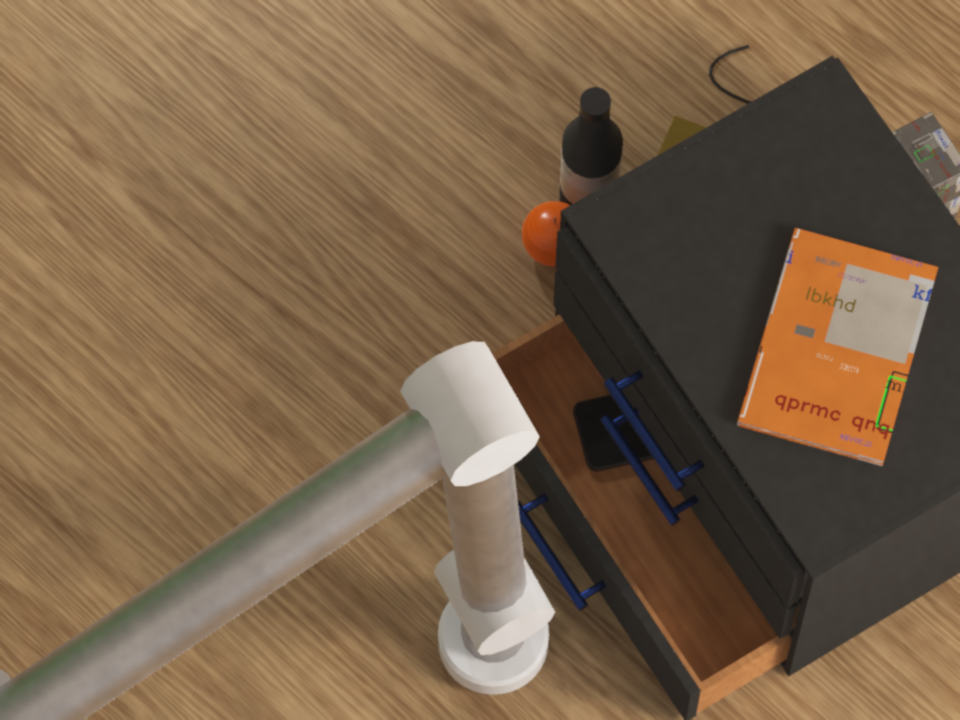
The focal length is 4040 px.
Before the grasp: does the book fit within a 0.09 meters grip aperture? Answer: no
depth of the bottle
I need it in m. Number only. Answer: 3.96
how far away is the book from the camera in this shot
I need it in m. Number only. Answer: 3.72
